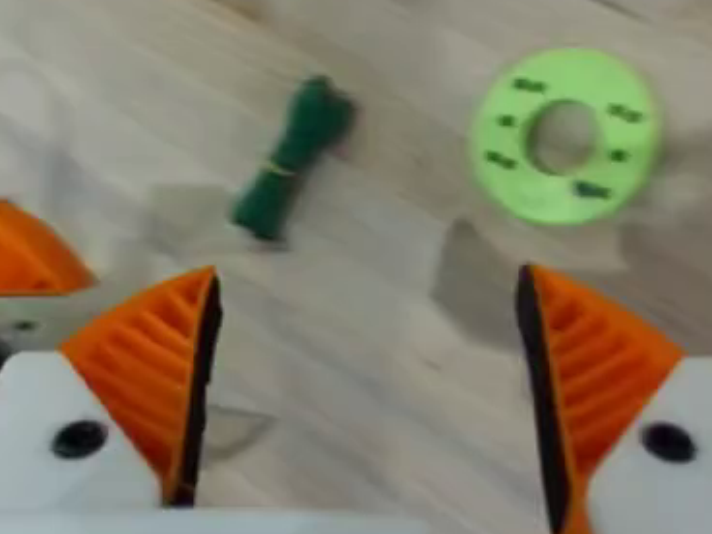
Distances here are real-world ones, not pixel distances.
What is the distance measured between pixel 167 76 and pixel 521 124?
0.751ft

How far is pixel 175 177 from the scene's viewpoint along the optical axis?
45.2cm

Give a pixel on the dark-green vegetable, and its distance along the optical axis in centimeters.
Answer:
(291, 155), 39.7 centimeters

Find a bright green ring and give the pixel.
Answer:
(563, 134)

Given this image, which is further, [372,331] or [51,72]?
[51,72]

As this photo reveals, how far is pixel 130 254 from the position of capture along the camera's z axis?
0.471 meters

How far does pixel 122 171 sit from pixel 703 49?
349 mm

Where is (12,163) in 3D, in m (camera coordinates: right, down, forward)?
(-0.243, -0.074, 0.499)

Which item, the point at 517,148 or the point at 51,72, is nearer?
the point at 517,148

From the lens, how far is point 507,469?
39.8 centimetres

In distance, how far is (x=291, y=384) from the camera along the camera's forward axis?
0.439 meters

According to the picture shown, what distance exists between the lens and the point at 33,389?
0.420ft

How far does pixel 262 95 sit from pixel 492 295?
18.1 centimetres

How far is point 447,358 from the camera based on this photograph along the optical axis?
40.2 cm

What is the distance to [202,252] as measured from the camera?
0.451m

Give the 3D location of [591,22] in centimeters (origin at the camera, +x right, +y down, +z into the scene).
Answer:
(11.8, -12.4, 35.3)

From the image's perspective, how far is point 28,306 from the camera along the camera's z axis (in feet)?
1.660

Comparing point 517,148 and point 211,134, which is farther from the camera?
point 211,134

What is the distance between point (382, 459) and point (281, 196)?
6.56 inches
